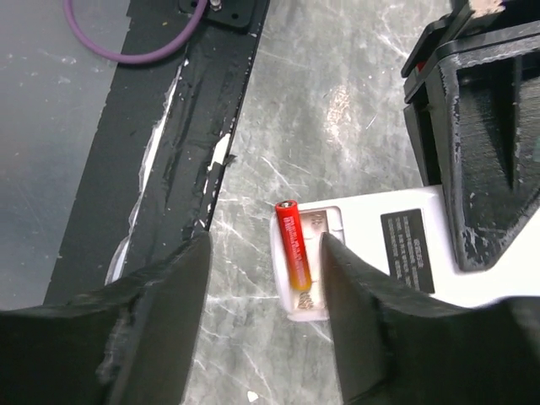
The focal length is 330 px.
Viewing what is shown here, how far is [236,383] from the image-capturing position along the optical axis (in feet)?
0.95

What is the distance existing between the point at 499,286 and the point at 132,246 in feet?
0.88

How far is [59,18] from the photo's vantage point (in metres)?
0.31

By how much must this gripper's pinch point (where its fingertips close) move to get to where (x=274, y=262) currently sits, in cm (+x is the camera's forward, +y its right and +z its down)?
(0.8, 0.5, 1.1)

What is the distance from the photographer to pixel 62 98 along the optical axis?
298mm

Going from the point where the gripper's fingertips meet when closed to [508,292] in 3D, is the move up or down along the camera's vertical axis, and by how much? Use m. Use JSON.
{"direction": "down", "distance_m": 0.019}

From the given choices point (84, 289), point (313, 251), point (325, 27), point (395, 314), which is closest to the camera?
point (395, 314)

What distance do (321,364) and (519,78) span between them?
27.0cm

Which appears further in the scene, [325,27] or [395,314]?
[325,27]

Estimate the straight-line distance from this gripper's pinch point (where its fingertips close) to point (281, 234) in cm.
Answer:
0.8

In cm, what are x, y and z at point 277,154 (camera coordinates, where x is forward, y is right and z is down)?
(31.8, 0.1, -4.4)

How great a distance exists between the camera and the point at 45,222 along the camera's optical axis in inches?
11.22

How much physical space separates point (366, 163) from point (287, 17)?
16.9 cm

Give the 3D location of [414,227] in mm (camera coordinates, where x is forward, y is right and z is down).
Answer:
(140, 59, 11)

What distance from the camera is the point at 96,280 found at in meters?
0.28

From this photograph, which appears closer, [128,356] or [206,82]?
[128,356]

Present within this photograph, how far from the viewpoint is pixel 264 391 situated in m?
0.29

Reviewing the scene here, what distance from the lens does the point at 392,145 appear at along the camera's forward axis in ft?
1.09

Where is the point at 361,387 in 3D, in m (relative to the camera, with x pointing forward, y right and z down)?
(0.080, 0.021, 0.046)

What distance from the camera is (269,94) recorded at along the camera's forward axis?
324 mm

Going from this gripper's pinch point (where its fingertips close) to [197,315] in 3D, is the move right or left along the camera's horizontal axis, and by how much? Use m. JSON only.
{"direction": "left", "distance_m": 0.025}

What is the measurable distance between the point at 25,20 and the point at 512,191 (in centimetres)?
40.1

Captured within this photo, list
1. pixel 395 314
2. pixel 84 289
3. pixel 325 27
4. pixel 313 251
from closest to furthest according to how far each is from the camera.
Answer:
1. pixel 395 314
2. pixel 313 251
3. pixel 84 289
4. pixel 325 27

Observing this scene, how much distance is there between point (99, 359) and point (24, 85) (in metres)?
0.34

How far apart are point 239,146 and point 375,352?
26.6cm

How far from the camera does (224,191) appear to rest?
309 millimetres

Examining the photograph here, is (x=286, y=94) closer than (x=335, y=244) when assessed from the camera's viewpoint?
No
